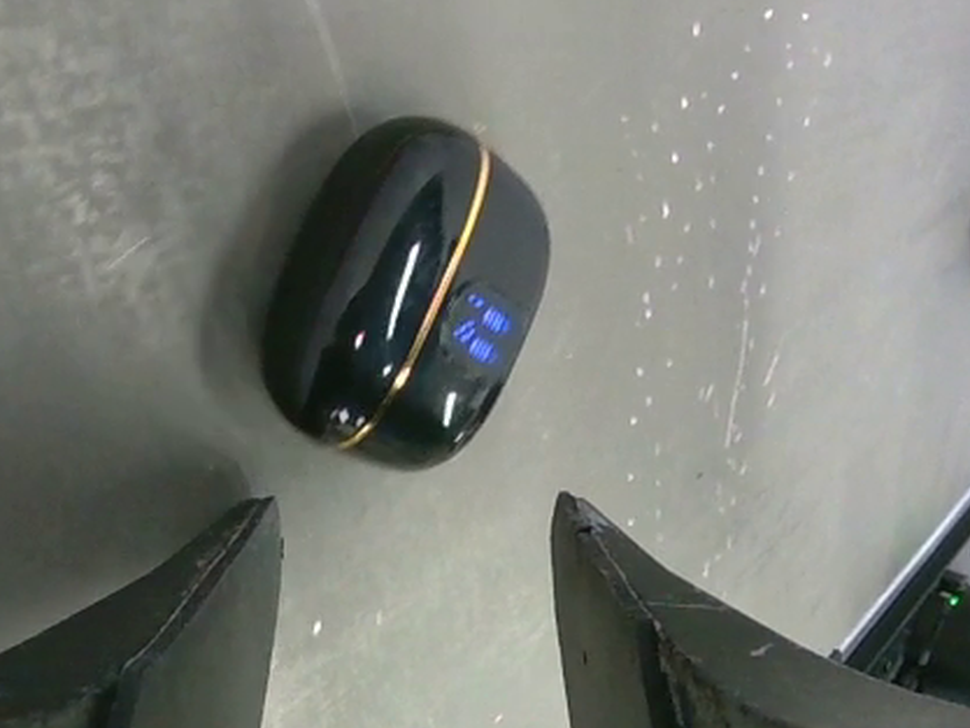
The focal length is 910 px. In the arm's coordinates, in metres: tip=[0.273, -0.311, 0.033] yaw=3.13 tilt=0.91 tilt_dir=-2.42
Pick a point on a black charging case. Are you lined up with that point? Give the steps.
Black charging case: at (412, 275)
Going straight down, the gripper lands at: (338, 489)
Gap right in the image ≈ -0.003 m
Gap up in the image ≈ 0.041 m
Image right, in the arm's axes = (cos(yaw), sin(yaw)) = (cos(3.13), sin(3.13)) = (-1.000, 0.012)
Image up, in the arm's axes = (-sin(yaw), cos(yaw)) = (-0.012, -1.000)
Move = gap right × image right + gap up × image up = -0.003 × (-1.000, 0.012) + 0.041 × (-0.012, -1.000) = (0.003, -0.041) m
Target = tip + move = (0.273, -0.311) + (0.003, -0.041) = (0.276, -0.352) m
Distance to move = √(0.003² + (-0.041)²) = 0.041 m
Lined up (within 0.02 m)? 0.041 ≥ 0.02, so no
